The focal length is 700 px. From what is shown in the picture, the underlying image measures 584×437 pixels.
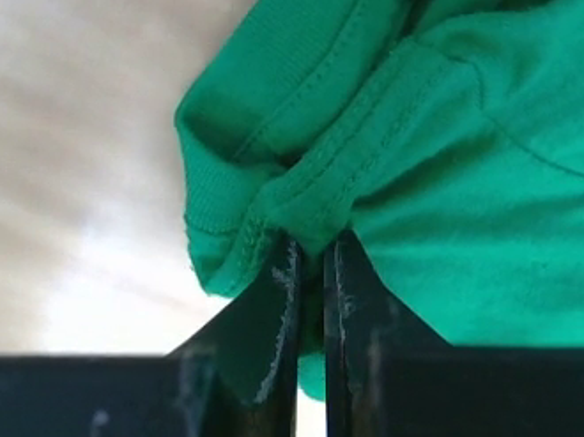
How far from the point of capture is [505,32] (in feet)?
0.416

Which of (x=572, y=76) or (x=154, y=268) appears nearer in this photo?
(x=572, y=76)

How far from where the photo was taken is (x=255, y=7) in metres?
0.127

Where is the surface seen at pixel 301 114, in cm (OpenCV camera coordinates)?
(0.2, -2.1, 13.6)

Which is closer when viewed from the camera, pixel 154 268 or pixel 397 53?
pixel 397 53

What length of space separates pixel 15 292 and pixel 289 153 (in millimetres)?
72

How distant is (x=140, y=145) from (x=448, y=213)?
0.067 metres

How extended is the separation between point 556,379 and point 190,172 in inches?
4.45

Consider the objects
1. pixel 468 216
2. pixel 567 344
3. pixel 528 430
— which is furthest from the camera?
pixel 567 344

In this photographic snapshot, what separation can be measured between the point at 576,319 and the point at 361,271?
82mm

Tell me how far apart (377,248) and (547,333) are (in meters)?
0.055

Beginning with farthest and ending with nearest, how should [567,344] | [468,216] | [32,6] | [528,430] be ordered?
[567,344], [468,216], [32,6], [528,430]

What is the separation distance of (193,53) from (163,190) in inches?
1.25

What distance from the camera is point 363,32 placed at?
5.08 inches

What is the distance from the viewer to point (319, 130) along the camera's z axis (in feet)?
0.453

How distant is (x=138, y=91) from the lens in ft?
0.448

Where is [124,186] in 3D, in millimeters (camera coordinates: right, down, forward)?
(-35, -7, 149)

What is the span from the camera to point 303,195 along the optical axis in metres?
0.138

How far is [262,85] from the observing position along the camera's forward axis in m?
0.134

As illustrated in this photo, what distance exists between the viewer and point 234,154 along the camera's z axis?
14.1 cm

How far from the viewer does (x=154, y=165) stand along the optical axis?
5.75 inches

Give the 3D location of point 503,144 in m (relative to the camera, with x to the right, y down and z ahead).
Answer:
(0.044, -0.015, 0.140)

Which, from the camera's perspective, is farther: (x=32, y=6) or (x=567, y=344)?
(x=567, y=344)
